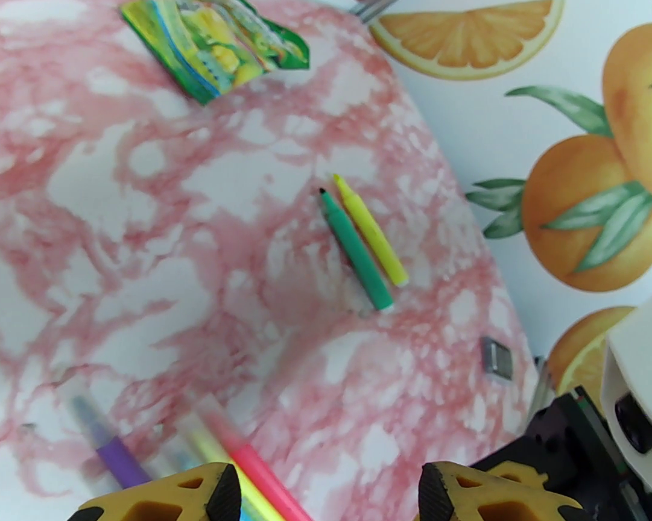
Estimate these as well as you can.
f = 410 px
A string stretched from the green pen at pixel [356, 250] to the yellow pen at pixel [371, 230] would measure 3.4 cm.
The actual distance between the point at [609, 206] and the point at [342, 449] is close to 56.1 cm.
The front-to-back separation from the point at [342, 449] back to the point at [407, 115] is 29.0 cm.
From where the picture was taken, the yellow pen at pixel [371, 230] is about 37.1 cm away.
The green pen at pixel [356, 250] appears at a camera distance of 34.7 cm.
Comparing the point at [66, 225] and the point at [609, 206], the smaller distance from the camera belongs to the point at [66, 225].
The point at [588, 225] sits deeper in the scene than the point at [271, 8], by 13.8 cm.
